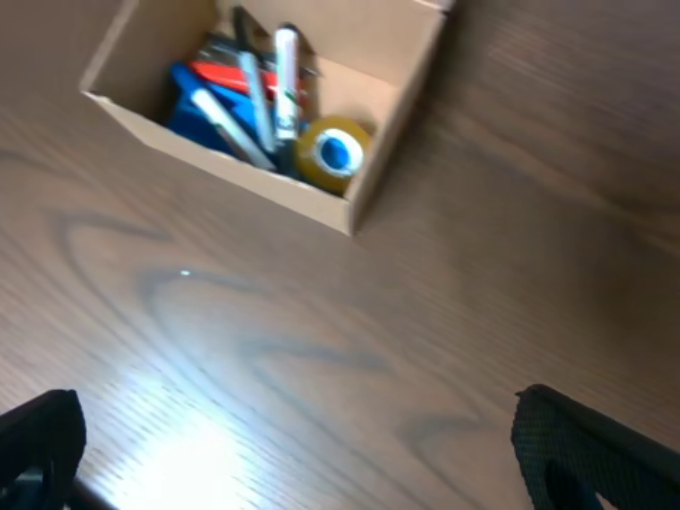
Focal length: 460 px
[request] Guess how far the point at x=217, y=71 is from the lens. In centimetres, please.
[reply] approximately 36.1 centimetres
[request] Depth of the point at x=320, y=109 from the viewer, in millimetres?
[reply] approximately 377 millimetres
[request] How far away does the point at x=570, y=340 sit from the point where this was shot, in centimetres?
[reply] approximately 35.2 centimetres
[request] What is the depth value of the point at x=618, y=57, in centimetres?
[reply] approximately 38.4 centimetres
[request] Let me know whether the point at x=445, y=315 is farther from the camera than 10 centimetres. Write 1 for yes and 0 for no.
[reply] 1
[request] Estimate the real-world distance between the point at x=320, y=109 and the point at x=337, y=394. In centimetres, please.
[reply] approximately 22.6 centimetres
